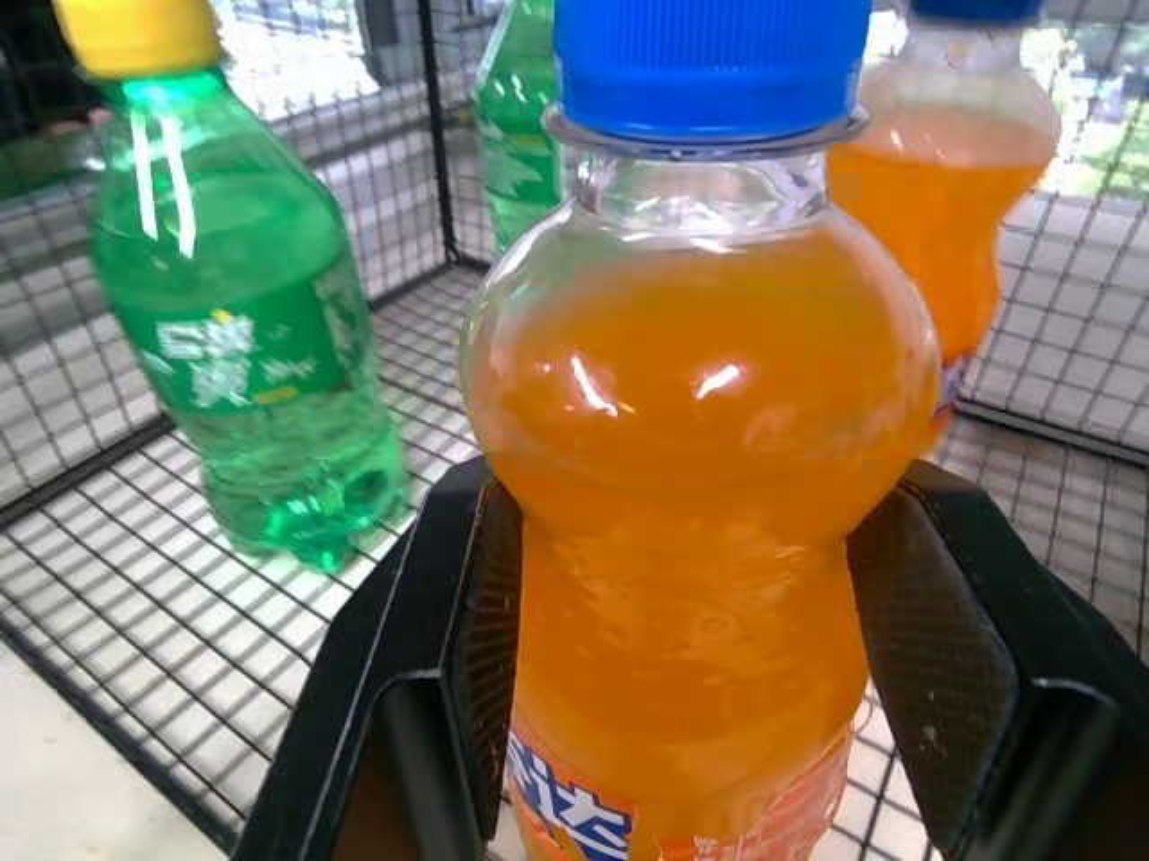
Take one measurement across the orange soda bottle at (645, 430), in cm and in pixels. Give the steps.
Real size ~ 4.9 cm
Endpoints: (476, 430), (925, 430)
Size in the image = 925 - 476 = 449 px
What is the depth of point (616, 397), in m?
0.069
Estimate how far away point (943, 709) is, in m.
0.069
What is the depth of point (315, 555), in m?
0.238
